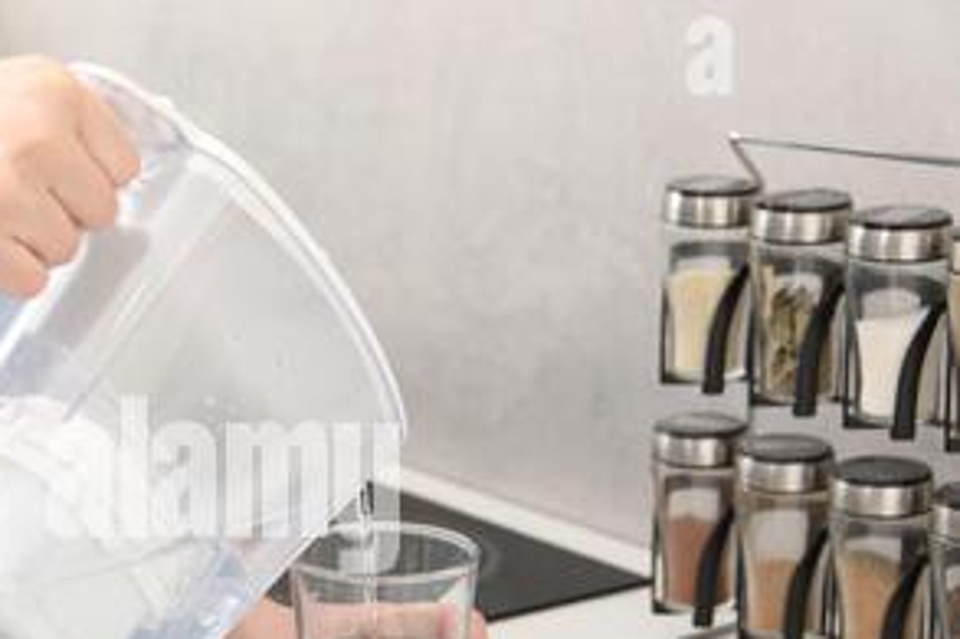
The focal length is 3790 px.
Operator: From this vantage point, how far off is the spot at (x=178, y=539)? Reply in plain English.
Robot: I'd say 4.5 ft.
Operator: how far away is the glass spice jar located at (x=896, y=316) from the camera in this shot
Reply in plain English.
Robot: Roughly 5.5 ft.
Operator: Calculate the distance from the glass spice jar located at (x=896, y=316) to the spice jar lid located at (x=801, y=217). Reply in plain English.
Robot: Straight line: 0.2 ft.
Operator: Q: distance between the spot at (x=640, y=185) and the spot at (x=597, y=594)? Reply in plain English.
Robot: It comes to 0.7 ft.
Operator: From the camera, how far is the spice jar lid located at (x=801, y=217)? Reply in plain English.
Robot: It's about 5.6 ft away.
